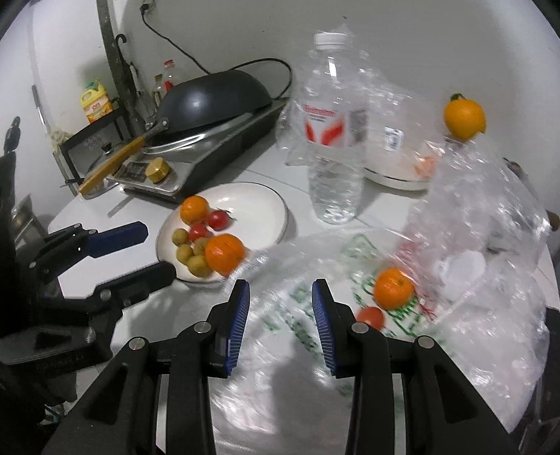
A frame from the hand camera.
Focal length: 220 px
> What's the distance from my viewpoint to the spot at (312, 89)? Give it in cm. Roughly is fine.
It's roughly 19 cm from the lens.
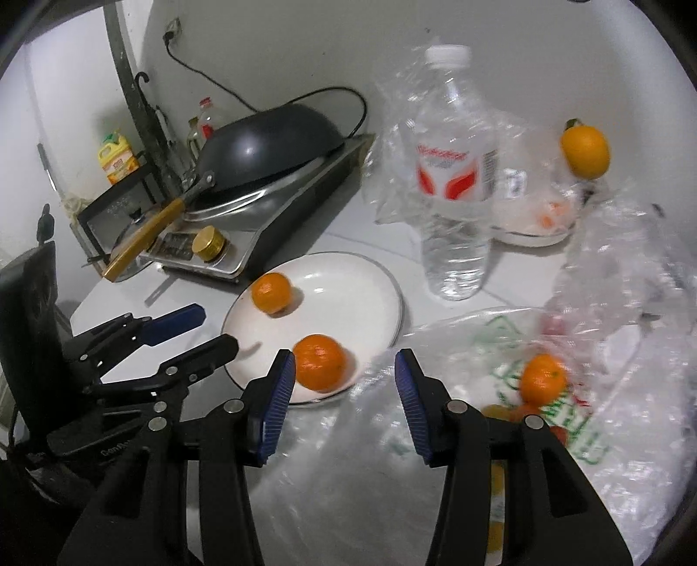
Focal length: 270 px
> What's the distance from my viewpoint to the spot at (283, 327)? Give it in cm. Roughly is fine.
It's roughly 27 cm from the lens.
